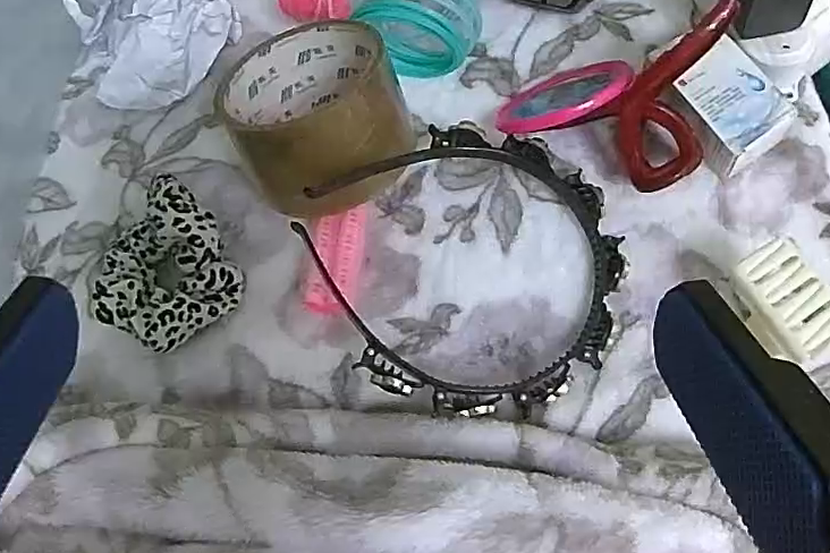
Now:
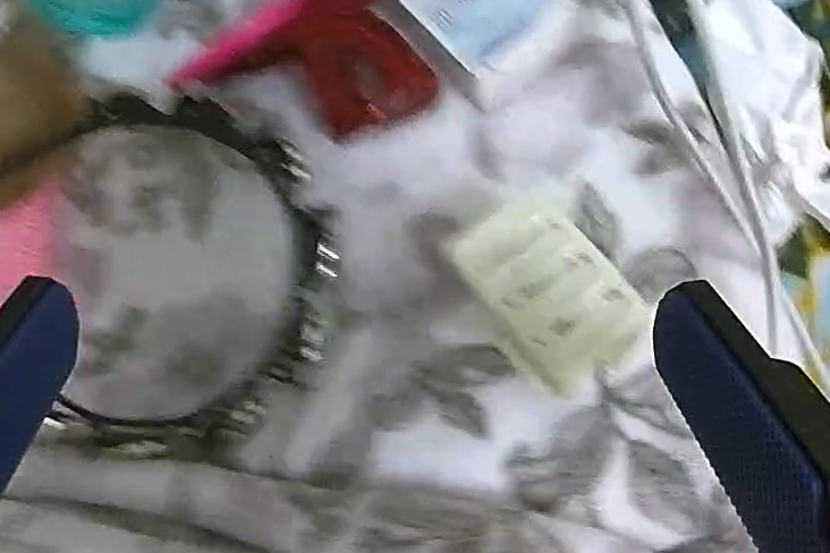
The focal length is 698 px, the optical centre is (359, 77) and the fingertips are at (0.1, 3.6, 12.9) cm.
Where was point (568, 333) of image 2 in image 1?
[794, 336]
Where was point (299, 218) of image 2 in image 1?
[600, 243]
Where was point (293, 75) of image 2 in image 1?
[589, 135]
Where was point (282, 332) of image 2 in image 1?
[587, 327]
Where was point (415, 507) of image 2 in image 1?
[684, 454]
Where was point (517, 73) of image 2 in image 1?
[750, 157]
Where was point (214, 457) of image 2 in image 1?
[531, 418]
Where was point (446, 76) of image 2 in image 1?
[702, 153]
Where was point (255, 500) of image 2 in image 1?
[578, 447]
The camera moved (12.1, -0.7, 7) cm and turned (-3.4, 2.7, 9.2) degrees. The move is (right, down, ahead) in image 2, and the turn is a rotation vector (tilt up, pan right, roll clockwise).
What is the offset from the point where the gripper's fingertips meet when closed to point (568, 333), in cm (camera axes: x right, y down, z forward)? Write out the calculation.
Same point in image 1: (794, 336)
Lens distortion: too large to triangulate
Estimated depth ≈ 15.1 cm
Right of the camera ≈ 4.9 cm
Down from the camera ≈ 6.0 cm
Offset = (right, down, depth) - fingertips = (4.9, 6.0, 15.1) - (0.1, 3.6, 12.9) = (4.8, 2.4, 2.2) cm
Between the fingers? no
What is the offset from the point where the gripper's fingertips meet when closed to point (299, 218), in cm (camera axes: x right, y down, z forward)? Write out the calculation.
Same point in image 1: (600, 243)
Lens distortion: too large to triangulate
Estimated depth ≈ 22.7 cm
Right of the camera = (x - centre x) × depth / focal length = (299 - 359) × 22.7 / 698 = -2.0 cm
Down from the camera = (y - centre y) × depth / focal length = (218 - 77) × 22.7 / 698 = 4.6 cm
Offset = (right, down, depth) - fingertips = (-2.0, 4.6, 22.7) - (0.1, 3.6, 12.9) = (-2.1, 1.0, 9.8) cm
Between the fingers? no
